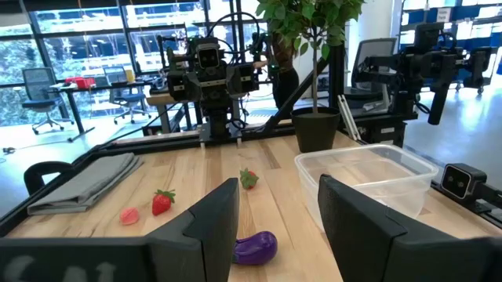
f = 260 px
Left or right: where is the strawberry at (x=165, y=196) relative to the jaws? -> Left
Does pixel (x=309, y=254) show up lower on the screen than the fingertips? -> Yes
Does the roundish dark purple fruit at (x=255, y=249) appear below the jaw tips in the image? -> Yes
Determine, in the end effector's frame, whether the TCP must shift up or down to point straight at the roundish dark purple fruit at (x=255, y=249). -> Down
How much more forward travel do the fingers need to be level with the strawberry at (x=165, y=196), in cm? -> 28.6 centimetres
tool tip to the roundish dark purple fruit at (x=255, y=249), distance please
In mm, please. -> 221 millimetres
